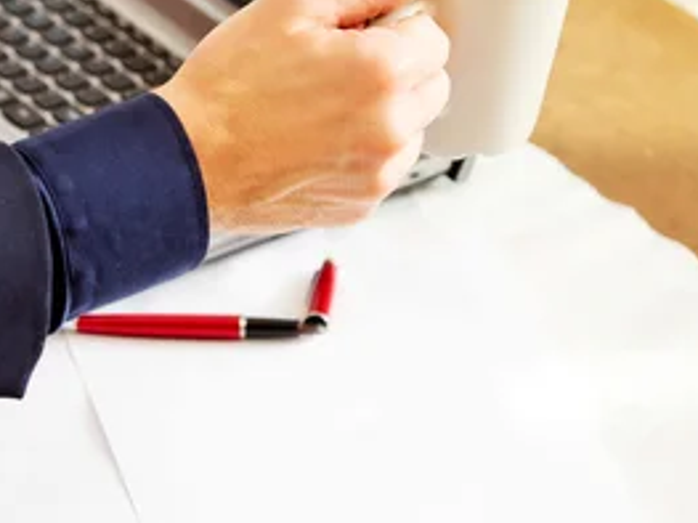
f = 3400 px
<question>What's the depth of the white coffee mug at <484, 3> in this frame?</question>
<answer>4.1 feet</answer>
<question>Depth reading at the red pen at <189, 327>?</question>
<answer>4.3 feet</answer>
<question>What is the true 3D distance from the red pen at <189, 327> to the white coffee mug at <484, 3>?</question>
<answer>0.6 feet</answer>
